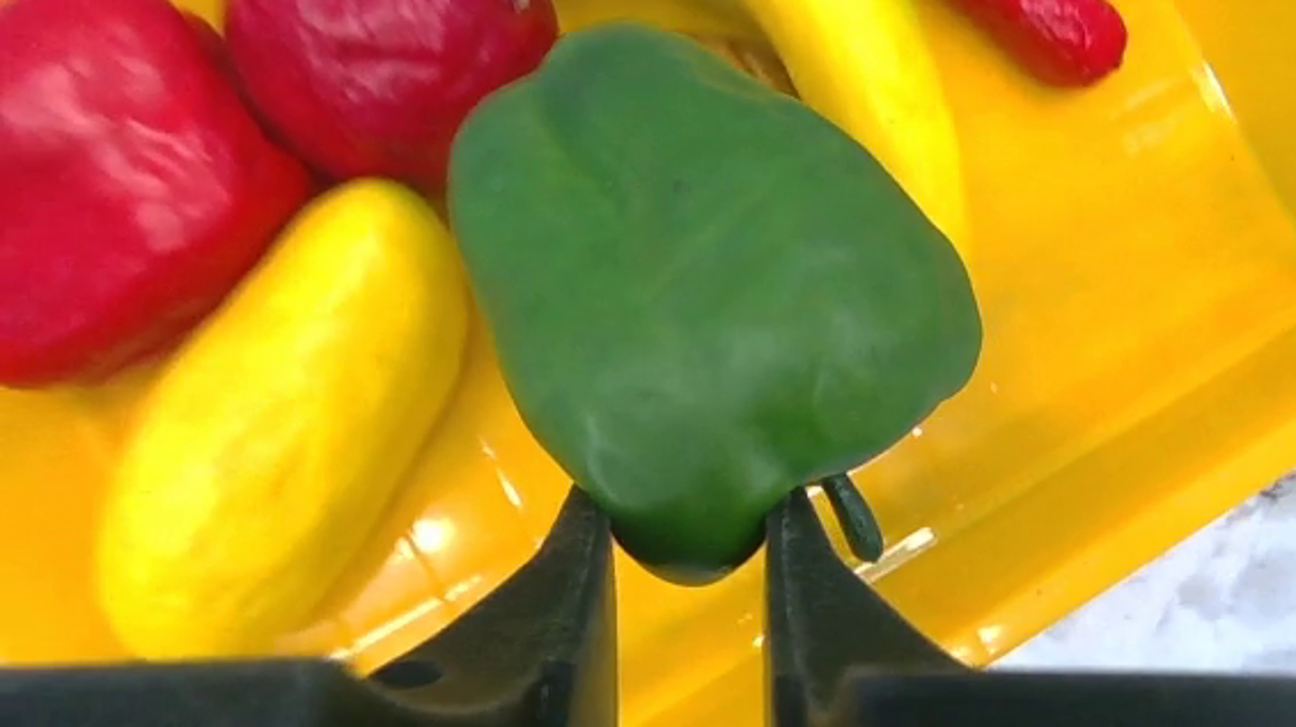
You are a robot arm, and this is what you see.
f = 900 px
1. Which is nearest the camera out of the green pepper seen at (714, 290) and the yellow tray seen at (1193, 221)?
the green pepper
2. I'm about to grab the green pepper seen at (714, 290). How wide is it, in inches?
around 2.4 in
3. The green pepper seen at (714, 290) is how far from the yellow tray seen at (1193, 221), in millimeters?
around 220 mm
